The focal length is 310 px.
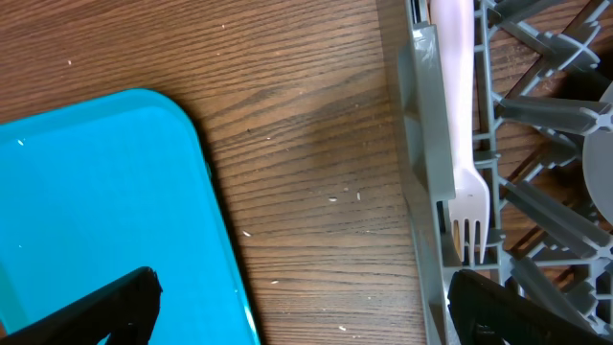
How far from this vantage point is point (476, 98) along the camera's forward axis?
7.56 inches

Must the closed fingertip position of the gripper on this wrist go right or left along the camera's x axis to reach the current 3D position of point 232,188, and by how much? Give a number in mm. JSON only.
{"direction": "left", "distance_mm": 59}

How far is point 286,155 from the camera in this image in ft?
0.79

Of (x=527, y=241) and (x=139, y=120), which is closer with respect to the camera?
(x=527, y=241)

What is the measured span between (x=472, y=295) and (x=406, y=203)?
14.9cm

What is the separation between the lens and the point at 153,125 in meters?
0.26

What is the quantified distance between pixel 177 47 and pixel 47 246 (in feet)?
0.84

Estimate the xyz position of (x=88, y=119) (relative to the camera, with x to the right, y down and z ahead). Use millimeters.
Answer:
(-187, -45, 268)

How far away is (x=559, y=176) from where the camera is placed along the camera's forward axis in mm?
199

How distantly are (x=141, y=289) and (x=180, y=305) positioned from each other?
246mm

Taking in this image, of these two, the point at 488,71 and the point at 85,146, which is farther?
the point at 85,146

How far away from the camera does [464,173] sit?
0.18 m

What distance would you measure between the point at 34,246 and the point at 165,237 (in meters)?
0.16

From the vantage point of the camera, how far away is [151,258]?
0.29 metres

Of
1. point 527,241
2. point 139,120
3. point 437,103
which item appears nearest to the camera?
point 437,103

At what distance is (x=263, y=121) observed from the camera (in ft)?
0.78

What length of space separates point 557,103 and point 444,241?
8.7 cm

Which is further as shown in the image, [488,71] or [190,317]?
[190,317]

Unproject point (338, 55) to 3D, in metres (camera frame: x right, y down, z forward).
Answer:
(0.024, -0.080, 0.214)

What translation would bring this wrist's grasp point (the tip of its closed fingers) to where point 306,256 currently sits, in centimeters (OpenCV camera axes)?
(0.2, 3.6, 16.3)

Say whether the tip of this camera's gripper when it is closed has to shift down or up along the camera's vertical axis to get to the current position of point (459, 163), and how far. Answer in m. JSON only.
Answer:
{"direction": "up", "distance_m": 0.039}

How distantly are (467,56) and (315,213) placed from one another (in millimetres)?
147

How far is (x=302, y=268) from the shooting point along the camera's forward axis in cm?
26.1

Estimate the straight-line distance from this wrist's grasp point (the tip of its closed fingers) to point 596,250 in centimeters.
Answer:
12.3

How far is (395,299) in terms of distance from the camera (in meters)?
0.25

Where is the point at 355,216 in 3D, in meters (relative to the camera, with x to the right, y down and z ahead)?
(0.040, 0.035, 0.240)

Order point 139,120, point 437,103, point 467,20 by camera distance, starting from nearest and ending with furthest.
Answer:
point 437,103 < point 467,20 < point 139,120
